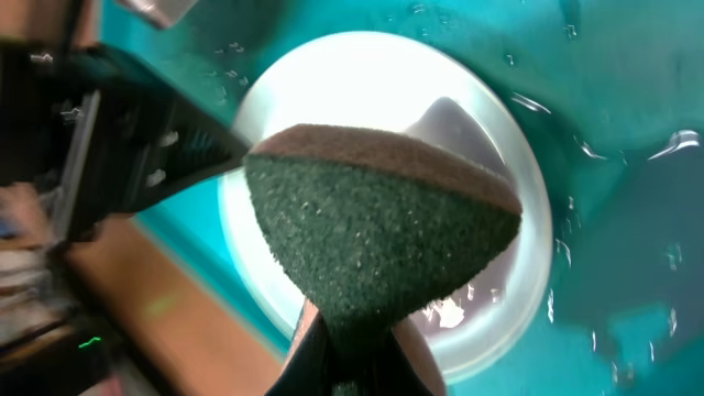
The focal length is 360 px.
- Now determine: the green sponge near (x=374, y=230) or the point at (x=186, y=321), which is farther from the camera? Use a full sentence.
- As for the green sponge near (x=374, y=230) and the point at (x=186, y=321), the farther away is the point at (x=186, y=321).
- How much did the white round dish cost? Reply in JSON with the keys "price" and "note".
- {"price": null, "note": "The price can't be told from the photo."}
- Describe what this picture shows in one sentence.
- A black gripper holds a dark green and brown sponge over a white round dish on a wet teal surface.
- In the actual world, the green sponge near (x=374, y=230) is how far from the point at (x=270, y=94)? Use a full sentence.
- In the real scene, the green sponge near (x=374, y=230) and the point at (x=270, y=94) are separated by 16.3 centimeters, point to point.
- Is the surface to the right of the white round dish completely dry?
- No, it looks wet.
